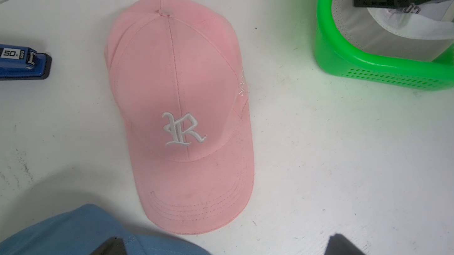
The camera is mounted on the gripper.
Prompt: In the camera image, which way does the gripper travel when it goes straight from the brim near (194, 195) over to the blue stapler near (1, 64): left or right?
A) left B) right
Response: A

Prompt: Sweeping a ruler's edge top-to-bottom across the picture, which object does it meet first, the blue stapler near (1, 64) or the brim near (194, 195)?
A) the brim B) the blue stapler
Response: B

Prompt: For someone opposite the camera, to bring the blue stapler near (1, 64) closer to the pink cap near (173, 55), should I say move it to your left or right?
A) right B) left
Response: B

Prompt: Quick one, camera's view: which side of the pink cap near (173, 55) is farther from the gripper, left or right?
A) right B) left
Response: B

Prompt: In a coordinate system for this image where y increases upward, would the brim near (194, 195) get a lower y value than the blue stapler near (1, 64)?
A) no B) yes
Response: B

